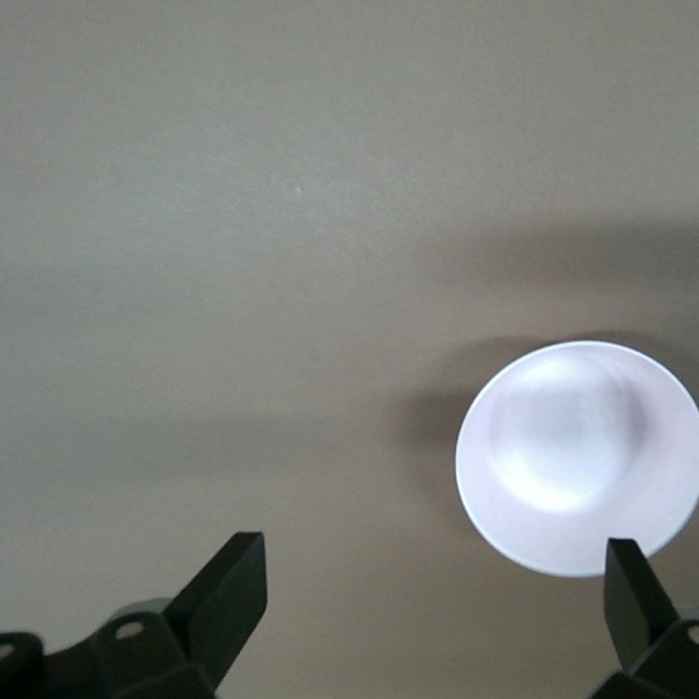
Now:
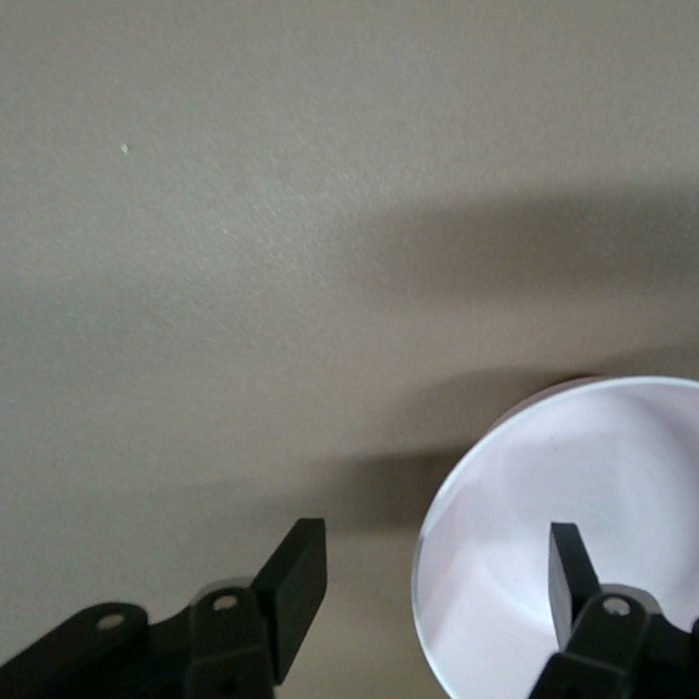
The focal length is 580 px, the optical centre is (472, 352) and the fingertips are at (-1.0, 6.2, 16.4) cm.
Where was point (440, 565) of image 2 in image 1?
[469, 456]
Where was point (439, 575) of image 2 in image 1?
[469, 462]
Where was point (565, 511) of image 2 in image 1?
[547, 430]
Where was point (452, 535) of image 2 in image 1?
[476, 435]
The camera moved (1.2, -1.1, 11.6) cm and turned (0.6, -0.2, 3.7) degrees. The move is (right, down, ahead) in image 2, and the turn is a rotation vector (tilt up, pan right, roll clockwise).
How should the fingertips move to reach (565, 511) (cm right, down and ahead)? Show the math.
In image 1: (547, 430)
Lens distortion: small
Without the rotation = (547, 430) rotated by (-0.6, 0.2, -3.7) degrees = (554, 431)
Shift in y = 431 - 511 = -80 px
Pixels from centre = 431 - 352 = 79 px
Depth = (focal length * move down - pixels from centre * move ahead) / shift = (580 * (-1.1) - 79 * 11.6) / (-80) = (-638 - 916.4) / (-80) = -1554.4 / (-80) = 19.4 cm
Right of the camera = (x - centre x) * depth / focal length = (565 - 472) * 19.4 / 580 = 3.1 cm
Down from the camera = (y - centre y) * depth / focal length = (511 - 352) * 19.4 / 580 = 5.3 cm
Offset = (right, down, depth) - fingertips = (3.1, 5.3, 19.4) - (-1.0, 6.2, 16.4) = (4.1, -0.9, 3.0) cm
Between the fingers? no
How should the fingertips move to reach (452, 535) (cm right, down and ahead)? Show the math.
In image 1: (476, 435)
Lens distortion: small
Without the rotation = (476, 435) rotated by (-0.6, 0.2, -3.7) degrees = (484, 441)
Shift in y = 441 - 535 = -94 px
Pixels from centre = 441 - 352 = 89 px
Depth = (focal length * move down - pixels from centre * move ahead) / shift = (580 * (-1.1) - 89 * 11.6) / (-94) = (-638 - 1032.4) / (-94) = -1670.4 / (-94) = 17.8 cm
Right of the camera = (x - centre x) * depth / focal length = (452 - 472) * 17.8 / 580 = -0.6 cm
Down from the camera = (y - centre y) * depth / focal length = (535 - 352) * 17.8 / 580 = 5.6 cm
Offset = (right, down, depth) - fingertips = (-0.6, 5.6, 17.8) - (-1.0, 6.2, 16.4) = (0.4, -0.6, 1.4) cm
Between the fingers? maybe
